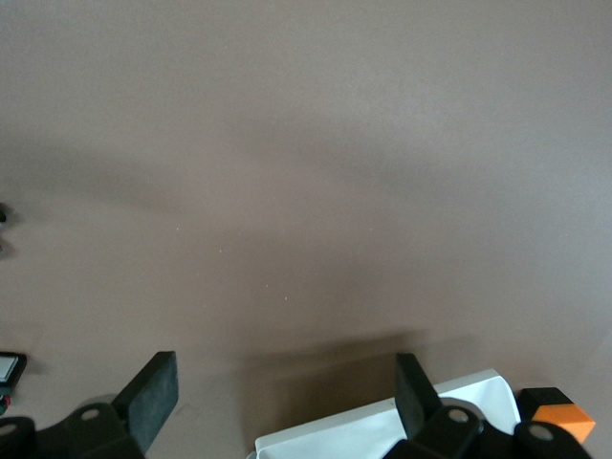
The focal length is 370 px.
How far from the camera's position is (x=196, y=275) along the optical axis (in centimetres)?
34.4

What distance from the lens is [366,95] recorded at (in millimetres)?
313

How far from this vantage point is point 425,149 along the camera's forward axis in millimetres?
348

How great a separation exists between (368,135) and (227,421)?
35.6 cm

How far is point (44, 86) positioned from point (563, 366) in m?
0.717

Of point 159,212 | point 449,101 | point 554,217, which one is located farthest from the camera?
point 554,217

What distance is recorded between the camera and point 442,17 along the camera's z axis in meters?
0.301

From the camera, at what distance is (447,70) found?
322 millimetres

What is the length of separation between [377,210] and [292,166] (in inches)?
3.84

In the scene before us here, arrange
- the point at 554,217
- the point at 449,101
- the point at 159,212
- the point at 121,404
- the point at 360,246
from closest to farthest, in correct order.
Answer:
the point at 121,404 → the point at 159,212 → the point at 449,101 → the point at 360,246 → the point at 554,217

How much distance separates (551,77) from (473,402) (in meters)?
0.333

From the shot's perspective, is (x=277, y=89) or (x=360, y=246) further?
(x=360, y=246)

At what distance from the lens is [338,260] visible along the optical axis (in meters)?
0.376

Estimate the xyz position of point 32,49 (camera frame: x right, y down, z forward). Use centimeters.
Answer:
(-18.4, -12.3, 24.5)

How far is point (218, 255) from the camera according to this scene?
34.0 centimetres

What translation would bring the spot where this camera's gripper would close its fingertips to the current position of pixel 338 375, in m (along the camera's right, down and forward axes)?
(0.045, 0.108, 0.281)

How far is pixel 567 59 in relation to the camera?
1.136ft

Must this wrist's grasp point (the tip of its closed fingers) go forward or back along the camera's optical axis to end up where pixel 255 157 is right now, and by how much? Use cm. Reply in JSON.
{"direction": "forward", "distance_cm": 14.7}

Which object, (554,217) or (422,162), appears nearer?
(422,162)

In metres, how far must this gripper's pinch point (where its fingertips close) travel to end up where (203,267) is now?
0.200

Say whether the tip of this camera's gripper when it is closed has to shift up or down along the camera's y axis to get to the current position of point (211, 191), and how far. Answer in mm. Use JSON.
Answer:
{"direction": "up", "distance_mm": 98}

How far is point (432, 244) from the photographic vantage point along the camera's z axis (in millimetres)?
398

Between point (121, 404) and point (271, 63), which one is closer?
point (121, 404)

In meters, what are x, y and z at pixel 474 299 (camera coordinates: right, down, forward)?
(0.202, 0.081, 0.450)

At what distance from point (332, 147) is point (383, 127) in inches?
1.97

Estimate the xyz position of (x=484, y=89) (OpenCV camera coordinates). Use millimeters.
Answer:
(161, -132, 338)

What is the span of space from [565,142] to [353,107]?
0.244 meters
